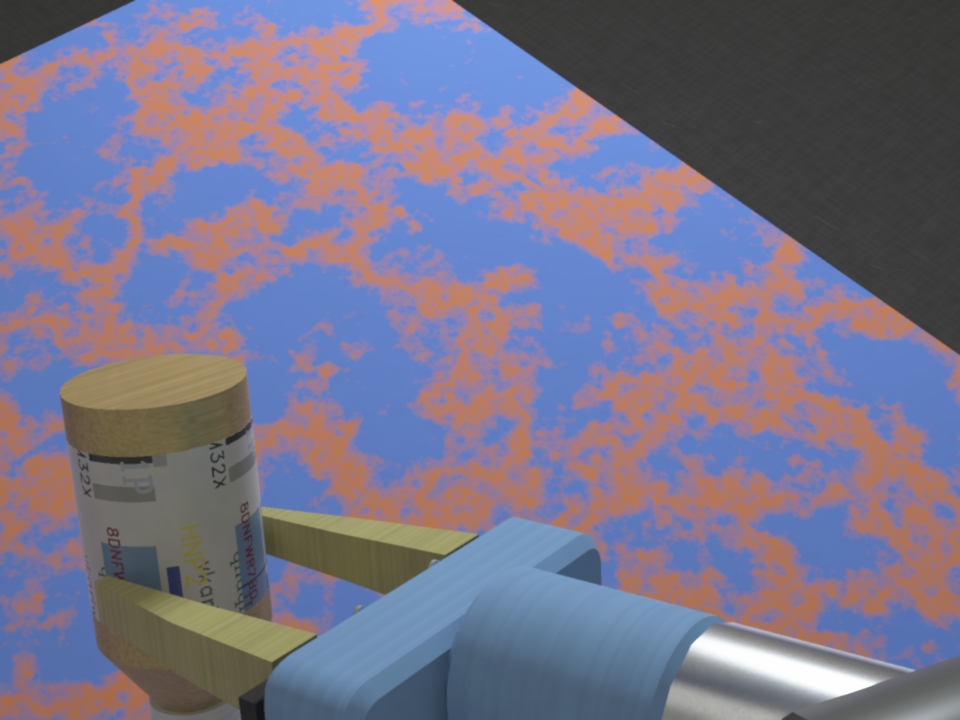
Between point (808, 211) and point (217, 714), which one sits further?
point (808, 211)

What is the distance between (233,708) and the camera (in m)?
0.455

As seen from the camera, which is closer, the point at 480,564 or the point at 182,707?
the point at 480,564

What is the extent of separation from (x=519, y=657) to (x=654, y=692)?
38mm

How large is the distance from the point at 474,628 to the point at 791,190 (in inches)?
61.50

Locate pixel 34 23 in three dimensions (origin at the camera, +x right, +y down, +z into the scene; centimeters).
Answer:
(-66.5, -50.2, 200.0)

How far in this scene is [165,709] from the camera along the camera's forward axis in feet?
1.472

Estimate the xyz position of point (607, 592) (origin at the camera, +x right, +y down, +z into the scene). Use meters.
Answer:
(0.033, 0.061, 0.349)

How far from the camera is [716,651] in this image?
31.8 centimetres

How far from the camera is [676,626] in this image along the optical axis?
1.078 ft

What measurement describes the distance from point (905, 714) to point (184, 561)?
0.741 feet

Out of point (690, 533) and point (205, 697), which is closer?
point (205, 697)

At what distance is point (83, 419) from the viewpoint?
1.330 feet

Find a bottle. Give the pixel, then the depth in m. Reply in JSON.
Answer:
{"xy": [168, 500], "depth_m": 0.408}

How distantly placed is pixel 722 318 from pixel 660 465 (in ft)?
0.355

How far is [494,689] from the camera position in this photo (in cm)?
33.8

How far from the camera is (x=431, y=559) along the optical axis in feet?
1.366

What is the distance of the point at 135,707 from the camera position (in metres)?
0.596
